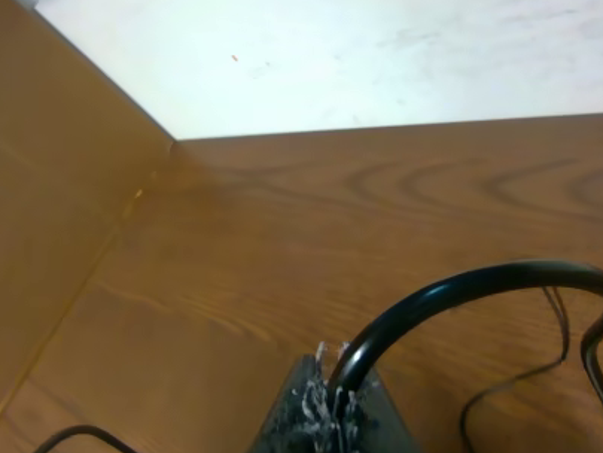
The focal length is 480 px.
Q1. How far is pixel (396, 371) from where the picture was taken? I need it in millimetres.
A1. Approximately 496 millimetres.

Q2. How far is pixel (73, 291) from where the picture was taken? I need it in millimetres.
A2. Approximately 943 millimetres.

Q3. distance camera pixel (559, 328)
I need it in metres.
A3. Approximately 0.433 metres.

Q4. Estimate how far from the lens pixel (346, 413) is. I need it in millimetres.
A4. Approximately 76 millimetres.

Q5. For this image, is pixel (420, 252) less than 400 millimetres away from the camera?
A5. No.

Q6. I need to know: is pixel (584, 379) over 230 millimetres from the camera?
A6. Yes.

